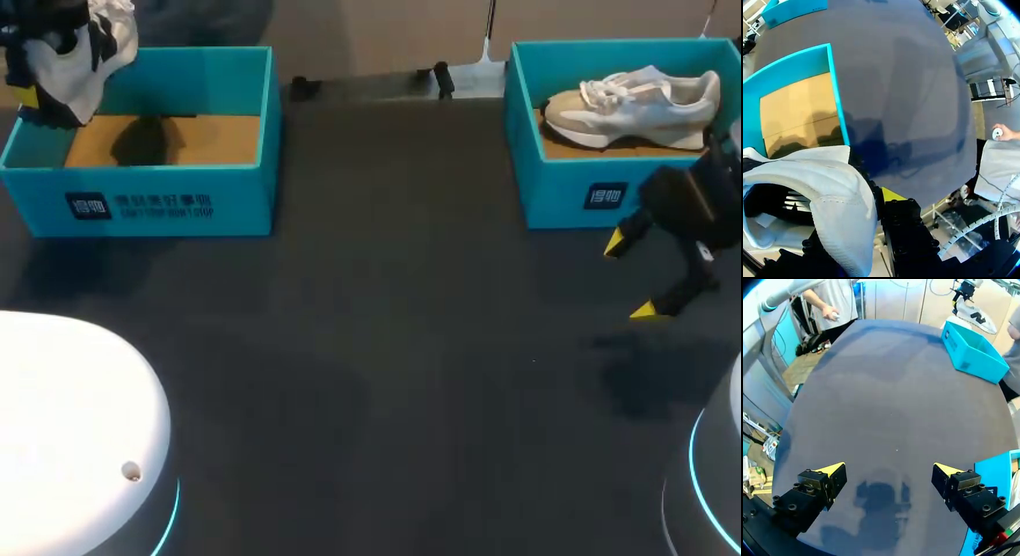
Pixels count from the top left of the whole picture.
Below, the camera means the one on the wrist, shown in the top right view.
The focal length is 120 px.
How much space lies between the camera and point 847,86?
0.34 metres

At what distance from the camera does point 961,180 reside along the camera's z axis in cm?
52.3

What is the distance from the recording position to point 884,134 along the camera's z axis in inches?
15.03

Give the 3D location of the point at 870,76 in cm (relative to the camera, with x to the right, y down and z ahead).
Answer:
(-3.3, -19.8, 35.6)

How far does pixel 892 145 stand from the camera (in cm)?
39.2

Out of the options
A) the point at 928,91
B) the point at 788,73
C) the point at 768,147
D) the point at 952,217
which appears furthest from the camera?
the point at 952,217

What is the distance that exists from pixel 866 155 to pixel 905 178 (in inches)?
6.50

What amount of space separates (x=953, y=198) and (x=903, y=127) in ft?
5.99

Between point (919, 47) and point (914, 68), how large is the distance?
0.437ft

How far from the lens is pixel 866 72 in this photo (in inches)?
13.84

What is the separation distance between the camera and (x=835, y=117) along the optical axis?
0.33 metres

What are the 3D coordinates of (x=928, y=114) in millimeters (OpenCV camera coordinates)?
(173, -91, 425)

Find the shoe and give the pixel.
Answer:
[826,197]

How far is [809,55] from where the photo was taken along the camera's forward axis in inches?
7.60

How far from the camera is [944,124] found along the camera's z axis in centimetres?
45.3

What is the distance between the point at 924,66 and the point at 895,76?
0.16 metres

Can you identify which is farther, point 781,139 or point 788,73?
point 781,139

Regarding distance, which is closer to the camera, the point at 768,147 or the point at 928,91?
the point at 768,147
